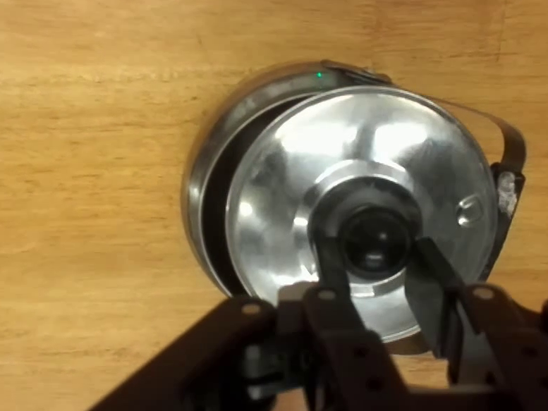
how far is pixel column 69, row 55 from the lid at pixel column 286, row 192 in real life
I need it in m. Digits only. -> 0.135
Which sits further from the lens, pixel column 69, row 55 or the lid at pixel column 286, row 192? -> pixel column 69, row 55
How far do you reckon pixel column 470, row 216 is from pixel column 285, row 108? I need it in m. Digits only. -> 0.074
Is pixel column 280, row 402 more distant from the camera than 0.68 meters? -> no
what is distance of pixel column 532, row 337 to the camera
I need it in m. Digits only. -> 0.100
Roughly how far is pixel column 280, row 402 from pixel column 254, row 31 in the actual scene? I need it in m. Digits only. -> 0.211
Of pixel column 470, row 216 and pixel column 254, row 31, which lies nearer to the camera? -> pixel column 470, row 216
